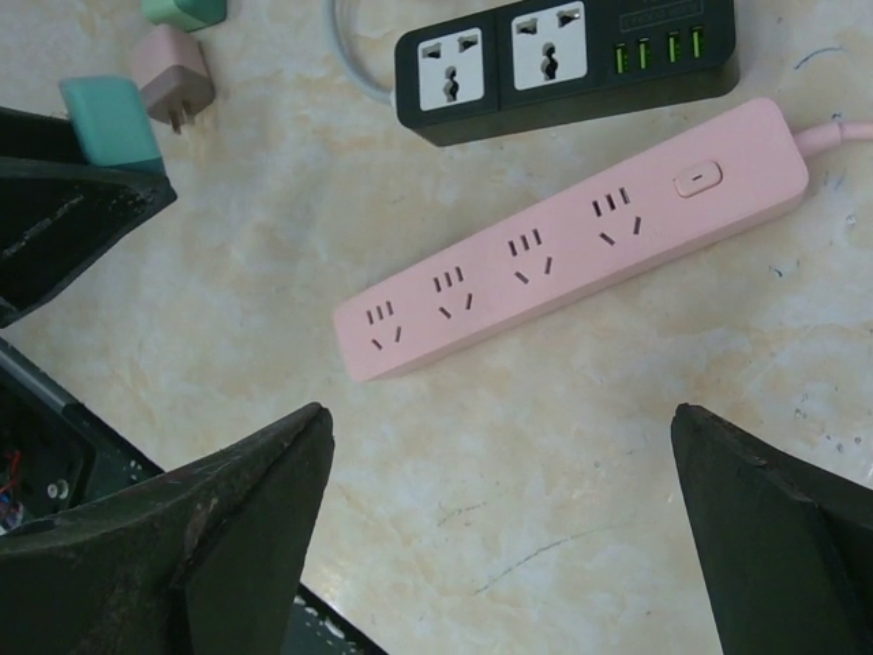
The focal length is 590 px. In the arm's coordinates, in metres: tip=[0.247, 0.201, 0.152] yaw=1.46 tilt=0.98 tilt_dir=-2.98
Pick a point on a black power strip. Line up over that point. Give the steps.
Black power strip: at (535, 64)
Going straight down, the gripper lands at: (619, 392)
Gap right in the picture ≈ -0.029 m
Gap up in the picture ≈ 0.147 m
Picture right, in the arm's axes = (cos(yaw), sin(yaw)) = (cos(1.46), sin(1.46)) = (0.111, 0.994)
Picture up, in the arm's axes = (-sin(yaw), cos(yaw)) = (-0.994, 0.111)
Move = gap right * picture right + gap up * picture up = -0.029 * (0.111, 0.994) + 0.147 * (-0.994, 0.111) = (-0.149, -0.013) m
Goal = tip + move = (0.247, 0.201) + (-0.149, -0.013) = (0.098, 0.188) m
Distance to move = sqrt((-0.149)^2 + (-0.013)^2) = 0.150 m
Lined up before the move (within 0.02 m)? 0.150 >= 0.02, so no
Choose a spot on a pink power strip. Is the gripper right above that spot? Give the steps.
Pink power strip: at (715, 180)
Going straight down, the gripper lands at: (619, 392)
Gap right in the picture ≈ 0.046 m
Gap up in the picture ≈ 0.086 m
Picture right, in the arm's axes = (cos(yaw), sin(yaw)) = (cos(1.46), sin(1.46)) = (0.111, 0.994)
Picture up, in the arm's axes = (-sin(yaw), cos(yaw)) = (-0.994, 0.111)
Move = gap right * picture right + gap up * picture up = 0.046 * (0.111, 0.994) + 0.086 * (-0.994, 0.111) = (-0.080, 0.055) m
Goal = tip + move = (0.247, 0.201) + (-0.080, 0.055) = (0.167, 0.256) m
Distance to move = sqrt((-0.080)^2 + 0.055^2) = 0.097 m
Lined up (within 0.02 m)? 0.097 >= 0.02, so no
